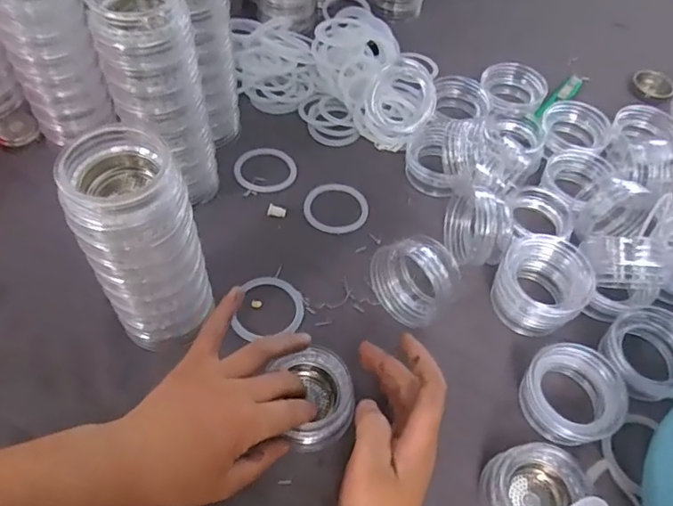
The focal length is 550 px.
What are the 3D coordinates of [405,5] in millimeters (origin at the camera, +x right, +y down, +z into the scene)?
(87, -313, 691)

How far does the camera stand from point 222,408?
310 millimetres

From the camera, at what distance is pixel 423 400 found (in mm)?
332

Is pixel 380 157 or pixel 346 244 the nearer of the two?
pixel 346 244

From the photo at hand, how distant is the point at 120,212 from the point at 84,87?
0.760 feet

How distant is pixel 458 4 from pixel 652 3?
0.68 meters

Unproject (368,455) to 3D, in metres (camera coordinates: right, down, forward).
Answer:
(0.018, 0.114, 0.307)

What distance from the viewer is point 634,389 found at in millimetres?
397

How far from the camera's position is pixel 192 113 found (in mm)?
433

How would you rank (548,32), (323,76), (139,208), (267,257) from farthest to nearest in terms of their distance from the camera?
1. (548,32)
2. (323,76)
3. (267,257)
4. (139,208)

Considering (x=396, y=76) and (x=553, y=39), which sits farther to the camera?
(x=553, y=39)

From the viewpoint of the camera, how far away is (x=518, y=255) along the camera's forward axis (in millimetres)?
441

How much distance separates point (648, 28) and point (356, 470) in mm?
1289

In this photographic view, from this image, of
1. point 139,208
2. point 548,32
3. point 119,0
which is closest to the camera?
point 139,208

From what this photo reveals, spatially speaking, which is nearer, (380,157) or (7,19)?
(7,19)

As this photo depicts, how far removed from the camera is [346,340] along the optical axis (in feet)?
1.41

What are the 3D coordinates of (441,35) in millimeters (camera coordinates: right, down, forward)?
(156, -324, 812)

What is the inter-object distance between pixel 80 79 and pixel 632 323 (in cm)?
50.2

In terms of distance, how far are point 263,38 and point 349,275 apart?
0.979ft

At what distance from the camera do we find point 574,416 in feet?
1.32

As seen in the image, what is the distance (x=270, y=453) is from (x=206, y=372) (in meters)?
0.07

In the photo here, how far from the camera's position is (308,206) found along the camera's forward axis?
50.5cm

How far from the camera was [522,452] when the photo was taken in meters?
0.37
